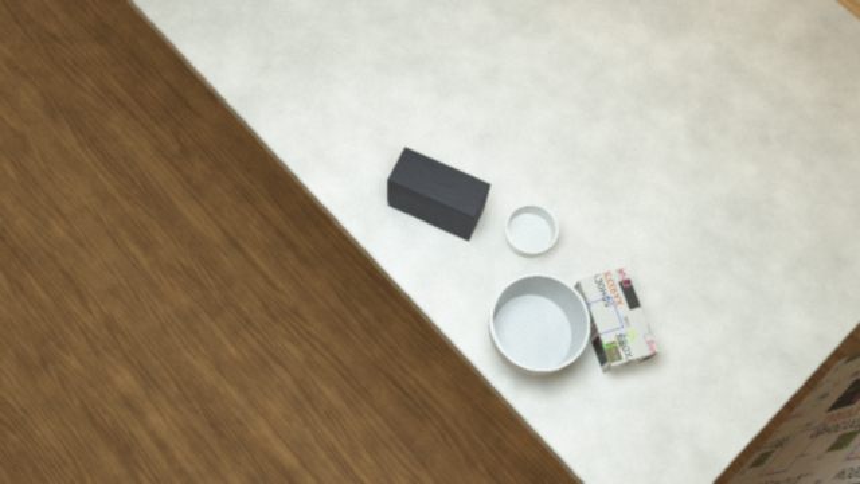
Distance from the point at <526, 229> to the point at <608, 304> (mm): 136
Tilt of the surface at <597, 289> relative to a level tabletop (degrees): 0
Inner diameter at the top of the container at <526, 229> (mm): 57
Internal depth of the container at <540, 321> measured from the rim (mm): 54
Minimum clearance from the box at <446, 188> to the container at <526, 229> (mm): 30
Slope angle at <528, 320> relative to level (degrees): 0
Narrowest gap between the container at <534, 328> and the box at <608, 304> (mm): 10
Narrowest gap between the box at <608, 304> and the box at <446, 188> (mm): 132
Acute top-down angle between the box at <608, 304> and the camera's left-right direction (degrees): 73
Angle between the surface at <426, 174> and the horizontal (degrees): 0
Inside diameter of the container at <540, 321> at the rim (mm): 102
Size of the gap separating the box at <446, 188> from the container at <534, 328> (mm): 77
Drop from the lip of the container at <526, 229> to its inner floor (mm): 21
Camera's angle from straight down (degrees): 20
